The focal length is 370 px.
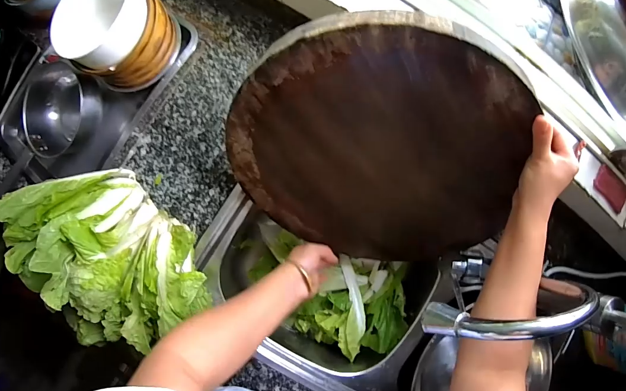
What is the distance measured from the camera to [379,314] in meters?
0.599

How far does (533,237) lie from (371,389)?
0.377m

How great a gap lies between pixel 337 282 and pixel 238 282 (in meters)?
0.201

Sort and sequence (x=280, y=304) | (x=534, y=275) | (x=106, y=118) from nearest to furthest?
(x=534, y=275) < (x=280, y=304) < (x=106, y=118)

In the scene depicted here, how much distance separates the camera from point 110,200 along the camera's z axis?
481 mm

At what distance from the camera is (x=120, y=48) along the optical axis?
40.4 centimetres

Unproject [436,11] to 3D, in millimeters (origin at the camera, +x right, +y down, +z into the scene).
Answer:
(176, -263, 454)

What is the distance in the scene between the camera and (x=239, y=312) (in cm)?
41.5

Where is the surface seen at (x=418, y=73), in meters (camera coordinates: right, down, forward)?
(0.100, -0.115, 0.322)

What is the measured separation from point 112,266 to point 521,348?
52.3cm

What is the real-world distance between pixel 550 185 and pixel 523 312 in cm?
14.5

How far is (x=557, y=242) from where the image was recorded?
1.941 feet

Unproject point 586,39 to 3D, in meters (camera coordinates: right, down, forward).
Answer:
(0.434, -0.242, 0.421)

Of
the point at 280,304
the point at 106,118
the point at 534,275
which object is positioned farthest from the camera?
the point at 106,118

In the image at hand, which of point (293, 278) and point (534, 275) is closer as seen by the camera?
point (534, 275)

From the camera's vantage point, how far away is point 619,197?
0.441 m

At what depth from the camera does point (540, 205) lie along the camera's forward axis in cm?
34.3

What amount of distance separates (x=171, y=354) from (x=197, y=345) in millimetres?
31

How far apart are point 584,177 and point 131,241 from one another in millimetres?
677

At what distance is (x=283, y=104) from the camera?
0.393 metres

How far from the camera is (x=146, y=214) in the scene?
0.468 metres
